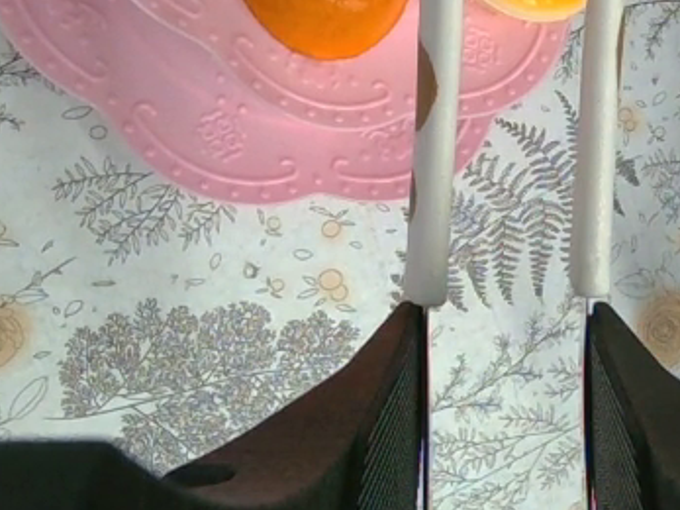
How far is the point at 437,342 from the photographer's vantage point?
425 millimetres

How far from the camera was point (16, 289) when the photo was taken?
0.380 metres

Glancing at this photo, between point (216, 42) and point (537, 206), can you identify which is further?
point (537, 206)

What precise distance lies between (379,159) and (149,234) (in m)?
0.105

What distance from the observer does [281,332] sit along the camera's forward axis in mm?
407

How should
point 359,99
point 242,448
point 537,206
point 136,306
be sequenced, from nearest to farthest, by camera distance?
point 242,448
point 359,99
point 136,306
point 537,206

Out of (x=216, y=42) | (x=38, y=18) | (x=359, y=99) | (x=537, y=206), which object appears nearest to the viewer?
(x=216, y=42)

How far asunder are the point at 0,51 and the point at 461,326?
0.773ft

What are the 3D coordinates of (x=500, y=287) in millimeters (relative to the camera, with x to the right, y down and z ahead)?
(83, 17, 430)

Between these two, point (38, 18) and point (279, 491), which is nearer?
point (279, 491)

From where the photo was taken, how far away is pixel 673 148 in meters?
0.446

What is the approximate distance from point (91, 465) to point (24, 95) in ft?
1.177

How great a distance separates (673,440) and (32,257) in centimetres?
33.9

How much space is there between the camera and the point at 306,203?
403 mm

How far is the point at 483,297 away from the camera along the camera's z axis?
0.428m

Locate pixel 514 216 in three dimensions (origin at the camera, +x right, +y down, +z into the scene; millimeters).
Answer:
(90, -20, 427)

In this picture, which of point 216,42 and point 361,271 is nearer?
point 216,42

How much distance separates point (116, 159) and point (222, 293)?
7.3 centimetres

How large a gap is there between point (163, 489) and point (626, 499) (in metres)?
0.056

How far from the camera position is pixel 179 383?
0.399 metres

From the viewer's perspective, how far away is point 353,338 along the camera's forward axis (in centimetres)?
41.5

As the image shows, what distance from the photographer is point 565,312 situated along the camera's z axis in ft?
1.443

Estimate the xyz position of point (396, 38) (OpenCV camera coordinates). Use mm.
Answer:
(21, -77, 300)
